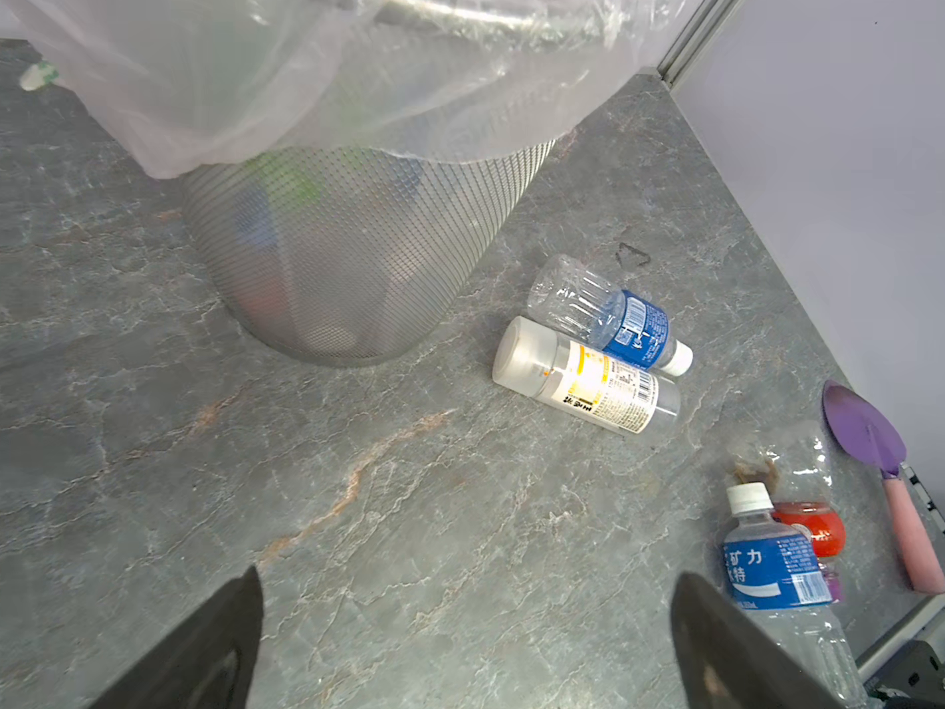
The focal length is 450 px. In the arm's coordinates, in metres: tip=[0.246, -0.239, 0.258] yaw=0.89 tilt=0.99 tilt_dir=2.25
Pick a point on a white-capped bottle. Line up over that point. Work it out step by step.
White-capped bottle: at (551, 368)
Going straight down, the gripper lands at: (340, 611)
Gap right in the image ~ 0.143 m
Gap up in the image ~ 0.159 m
Image right, in the arm's axes = (cos(yaw), sin(yaw)) = (cos(0.89), sin(0.89)) = (0.629, 0.777)
Image up, in the arm's axes = (-sin(yaw), cos(yaw)) = (-0.777, 0.629)
Move = gap right * image right + gap up * image up = 0.143 * (0.629, 0.777) + 0.159 * (-0.777, 0.629) = (-0.034, 0.211) m
Goal = tip + move = (0.246, -0.239) + (-0.034, 0.211) = (0.212, -0.028) m
Length of the move = sqrt((-0.034)**2 + 0.211**2) = 0.214 m
Lined up before the move (within 0.02 m)? 0.214 >= 0.02, so no
